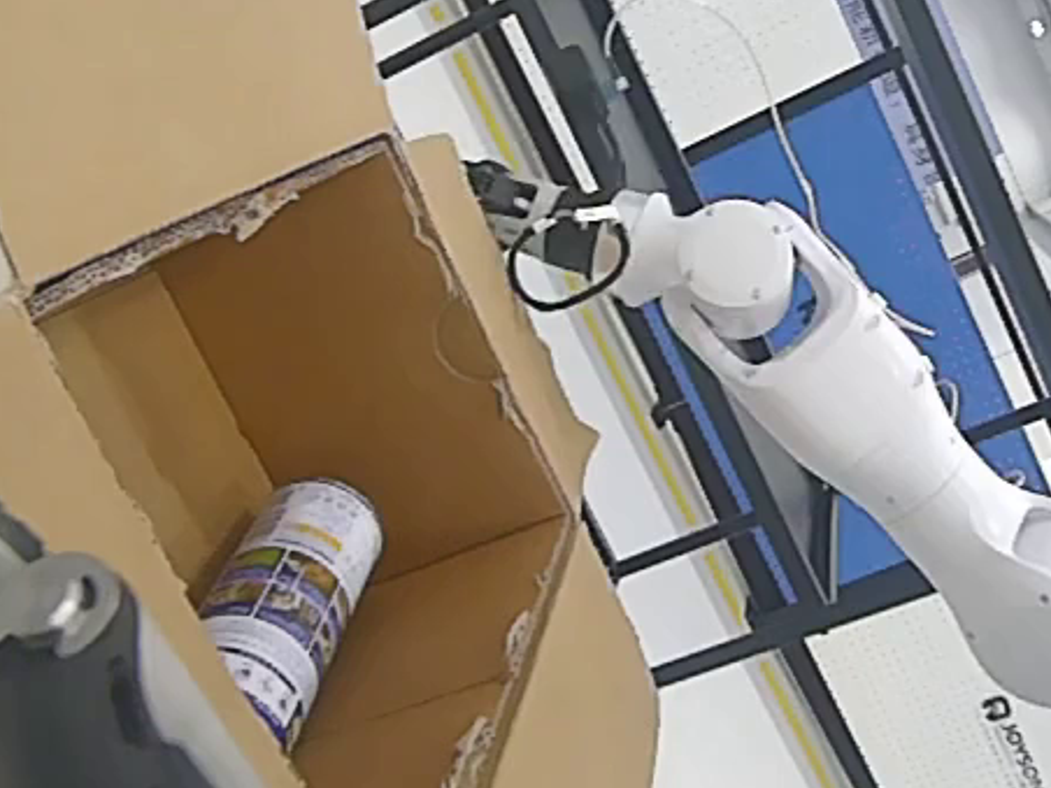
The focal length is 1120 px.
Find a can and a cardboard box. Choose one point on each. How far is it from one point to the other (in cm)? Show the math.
Can: at (296, 575), depth ≈ 51.6 cm
Cardboard box: at (254, 294), depth ≈ 59.8 cm
Difference in the image plane ≈ 14.1 cm
Depth difference = 59.8 - 51.6 = 8.2 cm
Distance = √(difference in the image plane² + depth difference²) = √(14.1² + 8.2²) = 16.3 cm
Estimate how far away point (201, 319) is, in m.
0.604
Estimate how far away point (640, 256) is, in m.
0.734
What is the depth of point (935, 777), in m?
3.489
